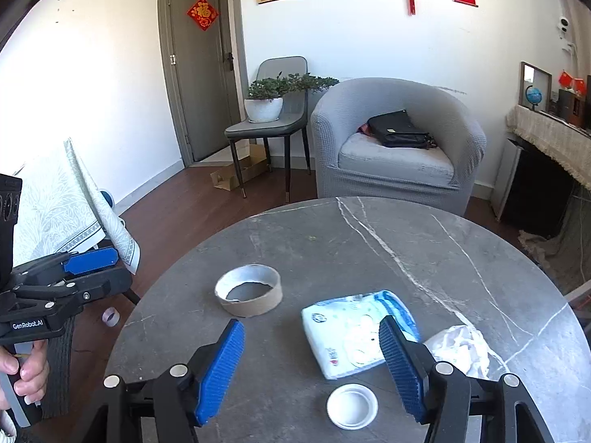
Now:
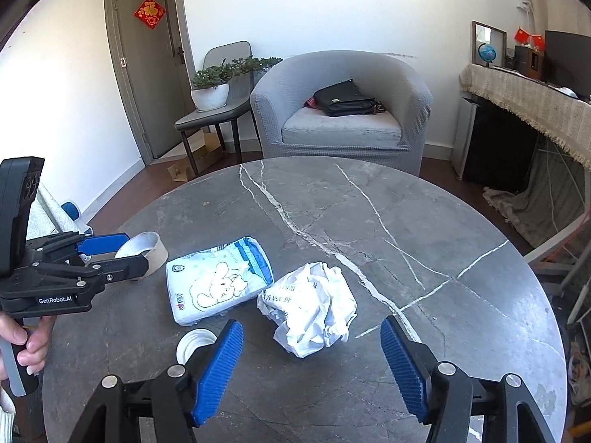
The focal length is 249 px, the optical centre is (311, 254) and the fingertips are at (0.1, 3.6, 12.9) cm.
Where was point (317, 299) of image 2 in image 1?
[470, 359]
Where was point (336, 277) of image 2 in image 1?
[480, 340]
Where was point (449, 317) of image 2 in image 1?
[534, 368]
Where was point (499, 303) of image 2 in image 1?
[563, 356]
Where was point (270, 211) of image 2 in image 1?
[388, 260]
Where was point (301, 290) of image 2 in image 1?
[462, 353]
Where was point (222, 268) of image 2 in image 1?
[367, 321]
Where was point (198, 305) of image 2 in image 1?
[354, 362]
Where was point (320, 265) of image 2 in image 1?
[467, 328]
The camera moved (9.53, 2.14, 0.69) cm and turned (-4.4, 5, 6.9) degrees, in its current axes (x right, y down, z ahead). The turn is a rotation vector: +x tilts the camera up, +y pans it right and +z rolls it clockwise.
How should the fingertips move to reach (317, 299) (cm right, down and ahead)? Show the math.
In image 1: (470, 359)
Lens distortion: too large to triangulate
Depth by eye ≈ 13.1 cm
Right of the camera = (x - centre x) * depth / focal length = (317 - 311) * 13.1 / 249 = 0.3 cm
Down from the camera = (y - centre y) * depth / focal length = (299 - 254) * 13.1 / 249 = 2.4 cm
Offset = (right, down, depth) - fingertips = (0.3, 2.4, 13.1) - (0.1, 3.6, 12.9) = (0.2, -1.2, 0.2) cm
Would the fingertips close on that exact spot? maybe
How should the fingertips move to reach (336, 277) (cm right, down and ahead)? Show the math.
In image 1: (480, 340)
Lens distortion: too large to triangulate
Depth by eye ≈ 14.0 cm
Right of the camera = (x - centre x) * depth / focal length = (336 - 311) * 14.0 / 249 = 1.4 cm
Down from the camera = (y - centre y) * depth / focal length = (277 - 254) * 14.0 / 249 = 1.3 cm
Offset = (right, down, depth) - fingertips = (1.4, 1.3, 14.0) - (0.1, 3.6, 12.9) = (1.3, -2.3, 1.1) cm
Would the fingertips close on that exact spot? no
